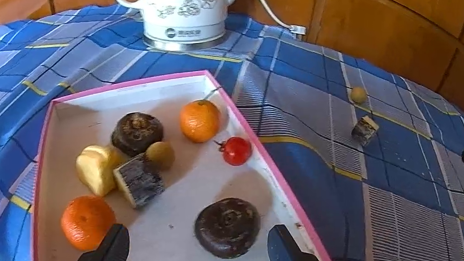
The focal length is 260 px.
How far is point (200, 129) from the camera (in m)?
0.234
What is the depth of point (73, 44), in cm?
38.8
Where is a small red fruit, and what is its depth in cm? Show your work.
Location: (235, 148)
Endpoints: (223, 157), (250, 144)
Apparent size = √((250 - 223)² + (157 - 144)²) = 30 px
True size ≈ 2.7 cm
Depth = focal length · true size / apparent size = 260 · 2.7 / 30 = 23.4 cm
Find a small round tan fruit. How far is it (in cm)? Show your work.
Location: (161, 152)
Endpoints: (152, 144), (172, 165)
Apparent size = √((172 - 152)² + (165 - 144)²) = 29 px
True size ≈ 2.5 cm
Depth = focal length · true size / apparent size = 260 · 2.5 / 29 = 22.4 cm
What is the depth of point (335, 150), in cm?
26.0
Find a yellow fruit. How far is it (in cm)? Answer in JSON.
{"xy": [96, 163], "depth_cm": 19.2}
